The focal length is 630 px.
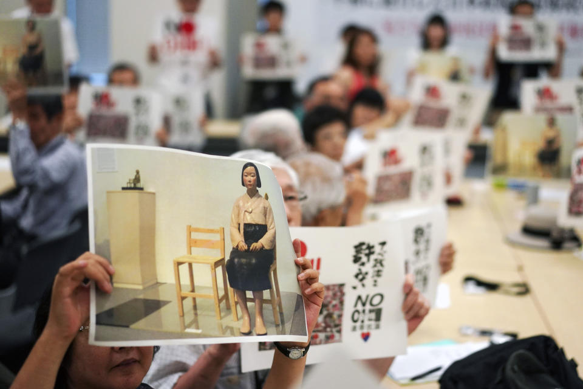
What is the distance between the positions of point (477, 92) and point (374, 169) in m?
1.46

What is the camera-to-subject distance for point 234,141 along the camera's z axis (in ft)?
20.5

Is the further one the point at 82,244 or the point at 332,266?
the point at 82,244

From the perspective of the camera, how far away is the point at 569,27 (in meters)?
7.04

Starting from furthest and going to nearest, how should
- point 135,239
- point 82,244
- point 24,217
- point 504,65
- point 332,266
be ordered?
point 504,65, point 24,217, point 82,244, point 332,266, point 135,239

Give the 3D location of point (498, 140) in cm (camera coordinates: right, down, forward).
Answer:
(123, -32, 374)

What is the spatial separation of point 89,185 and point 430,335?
1277mm

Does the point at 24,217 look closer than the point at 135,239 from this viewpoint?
No

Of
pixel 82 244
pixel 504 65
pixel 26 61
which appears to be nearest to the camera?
pixel 82 244

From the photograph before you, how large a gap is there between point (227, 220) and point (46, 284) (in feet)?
5.17

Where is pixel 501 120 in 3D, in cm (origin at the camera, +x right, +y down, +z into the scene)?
(121, -42, 361)

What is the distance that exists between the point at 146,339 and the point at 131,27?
23.6 ft

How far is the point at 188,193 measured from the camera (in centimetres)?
100

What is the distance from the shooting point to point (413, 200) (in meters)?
3.14

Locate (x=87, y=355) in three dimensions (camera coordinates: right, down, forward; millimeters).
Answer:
(-363, 285, 1118)

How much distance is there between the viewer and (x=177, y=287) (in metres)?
1.01

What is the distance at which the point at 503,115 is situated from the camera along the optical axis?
3.60m

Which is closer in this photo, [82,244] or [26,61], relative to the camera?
[82,244]

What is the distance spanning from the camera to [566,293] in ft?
7.37

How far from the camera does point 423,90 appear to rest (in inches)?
166

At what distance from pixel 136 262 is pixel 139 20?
7098 mm

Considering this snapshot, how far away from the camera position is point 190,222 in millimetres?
1003

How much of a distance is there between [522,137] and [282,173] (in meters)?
2.27
